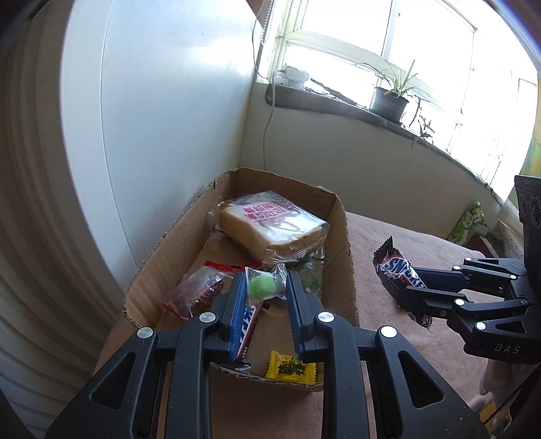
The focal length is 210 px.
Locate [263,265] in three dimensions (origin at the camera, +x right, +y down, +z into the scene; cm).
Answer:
(-0.3, 3.7, 18.4)

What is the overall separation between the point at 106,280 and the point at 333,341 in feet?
0.652

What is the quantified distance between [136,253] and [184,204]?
0.456 ft

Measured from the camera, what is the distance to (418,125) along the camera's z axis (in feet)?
1.625

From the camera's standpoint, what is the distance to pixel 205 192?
0.241m

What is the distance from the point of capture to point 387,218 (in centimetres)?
81.6

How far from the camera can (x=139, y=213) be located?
188 millimetres

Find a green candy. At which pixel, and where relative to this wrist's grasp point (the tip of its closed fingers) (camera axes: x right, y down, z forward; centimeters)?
[261,287], offset (-0.3, 0.1, -1.5)

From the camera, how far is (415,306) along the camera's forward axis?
112 mm

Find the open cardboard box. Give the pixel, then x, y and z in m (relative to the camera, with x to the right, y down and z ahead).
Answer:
[343, 236], at (0.091, 0.014, 0.235)

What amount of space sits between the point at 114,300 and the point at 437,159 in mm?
1067

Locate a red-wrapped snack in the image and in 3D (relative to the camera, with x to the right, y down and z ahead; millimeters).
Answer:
[199,290], at (-55, 54, 158)

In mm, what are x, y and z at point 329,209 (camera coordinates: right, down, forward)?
(97, -23, 309)

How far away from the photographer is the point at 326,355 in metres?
0.065

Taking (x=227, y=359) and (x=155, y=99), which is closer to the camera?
(x=227, y=359)

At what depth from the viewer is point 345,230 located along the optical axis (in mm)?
235

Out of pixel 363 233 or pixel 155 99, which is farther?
pixel 363 233

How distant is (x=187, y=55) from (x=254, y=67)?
477 mm

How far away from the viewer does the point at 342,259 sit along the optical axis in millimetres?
214

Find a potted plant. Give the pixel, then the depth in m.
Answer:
(389, 101), 0.571 m
